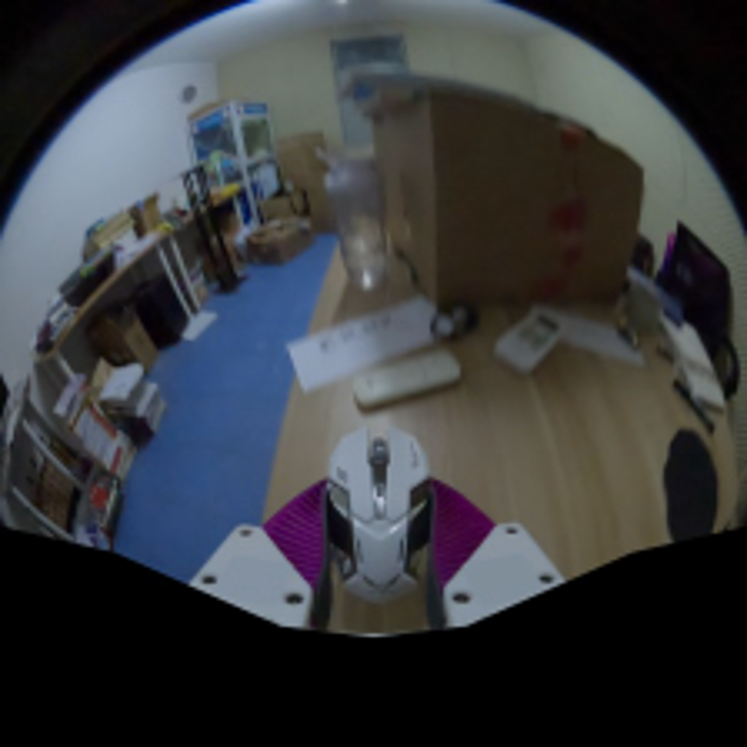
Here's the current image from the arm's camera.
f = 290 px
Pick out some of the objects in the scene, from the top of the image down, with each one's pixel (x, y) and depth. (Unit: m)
1. large cardboard box: [298, 158], 2.357 m
2. clear plastic bottle: [355, 191], 0.361 m
3. large cardboard box: [491, 198], 0.287 m
4. large cardboard box: [278, 241], 2.226 m
5. white paper sheet: [575, 331], 0.362 m
6. white remote control: [525, 345], 0.329 m
7. white paper sheet: [331, 355], 0.374 m
8. white remote control: [428, 371], 0.319 m

